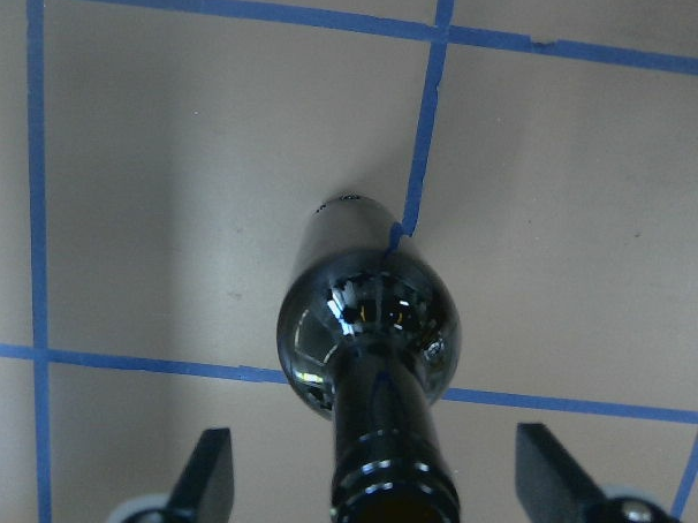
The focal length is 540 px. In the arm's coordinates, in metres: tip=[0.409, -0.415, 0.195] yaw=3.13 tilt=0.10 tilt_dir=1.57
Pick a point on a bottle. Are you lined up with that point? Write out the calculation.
Bottle: at (370, 317)
Going straight down, the gripper lands at: (349, 268)
Offset right in the image: about 0.002 m
Offset up in the image: about 0.028 m (measured in the arm's xy plane; from this camera angle, the point appears below the landing spot)
Image right, in the arm's axes = (cos(yaw), sin(yaw)) = (cos(3.13), sin(3.13)) = (-1.000, 0.012)
Image up, in the arm's axes = (-sin(yaw), cos(yaw)) = (-0.012, -1.000)
Move = offset right * image right + offset up * image up = 0.002 * (-1.000, 0.012) + 0.028 * (-0.012, -1.000) = (-0.002, -0.028) m
Goal = tip + move = (0.409, -0.415) + (-0.002, -0.028) = (0.407, -0.443) m
Length of the move = sqrt((-0.002)^2 + (-0.028)^2) = 0.028 m
Lined up (within 0.02 m)? 0.028 >= 0.02, so no
